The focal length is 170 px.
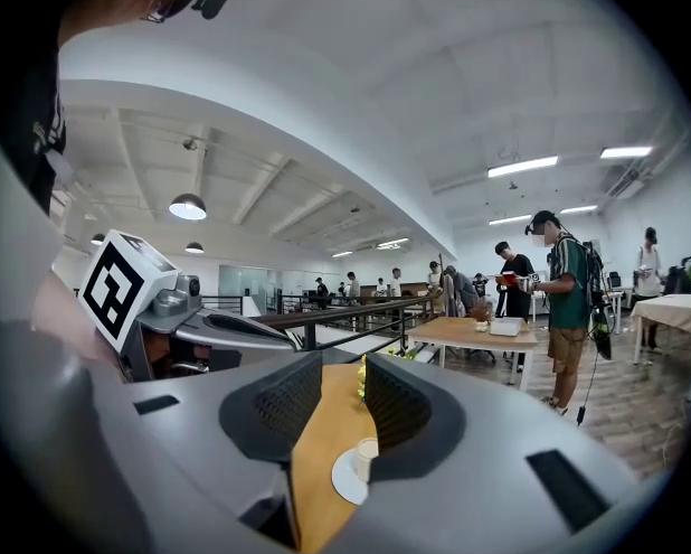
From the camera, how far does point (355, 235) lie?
19.955 feet

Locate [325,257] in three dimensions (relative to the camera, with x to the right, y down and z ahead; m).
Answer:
(-0.789, -0.766, 6.760)

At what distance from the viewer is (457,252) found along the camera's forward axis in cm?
524.6

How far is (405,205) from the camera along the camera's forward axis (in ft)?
7.063

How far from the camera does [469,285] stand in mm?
2629

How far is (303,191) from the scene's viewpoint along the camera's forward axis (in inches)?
154.85

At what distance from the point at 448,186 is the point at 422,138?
58.97 inches

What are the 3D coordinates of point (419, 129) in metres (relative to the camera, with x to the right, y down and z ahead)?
(1.178, -2.351, 2.052)

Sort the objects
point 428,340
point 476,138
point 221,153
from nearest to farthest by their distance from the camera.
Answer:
point 428,340 < point 476,138 < point 221,153

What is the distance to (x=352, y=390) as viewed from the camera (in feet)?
1.835

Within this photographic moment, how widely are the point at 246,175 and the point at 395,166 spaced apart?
3.209 meters

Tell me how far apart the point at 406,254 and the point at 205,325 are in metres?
6.365

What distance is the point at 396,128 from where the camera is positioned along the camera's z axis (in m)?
2.093

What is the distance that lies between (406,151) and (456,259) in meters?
4.015

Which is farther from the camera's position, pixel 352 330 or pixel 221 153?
pixel 352 330

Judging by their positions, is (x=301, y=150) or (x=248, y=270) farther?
(x=248, y=270)

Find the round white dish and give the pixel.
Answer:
(340, 482)

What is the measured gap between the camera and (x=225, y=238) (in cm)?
527.1
